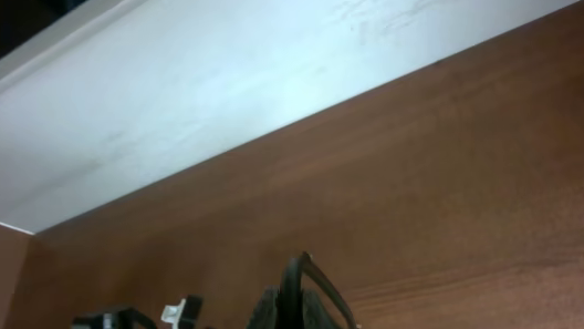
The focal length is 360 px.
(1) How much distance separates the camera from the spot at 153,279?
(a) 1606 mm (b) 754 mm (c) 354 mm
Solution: b
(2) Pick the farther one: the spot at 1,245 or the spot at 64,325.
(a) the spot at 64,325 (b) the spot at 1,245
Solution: b
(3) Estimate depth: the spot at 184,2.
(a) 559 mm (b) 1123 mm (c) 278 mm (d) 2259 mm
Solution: a
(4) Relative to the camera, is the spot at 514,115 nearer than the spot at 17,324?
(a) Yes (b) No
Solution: a
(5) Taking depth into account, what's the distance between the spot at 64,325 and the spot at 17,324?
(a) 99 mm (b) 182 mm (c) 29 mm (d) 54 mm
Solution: b
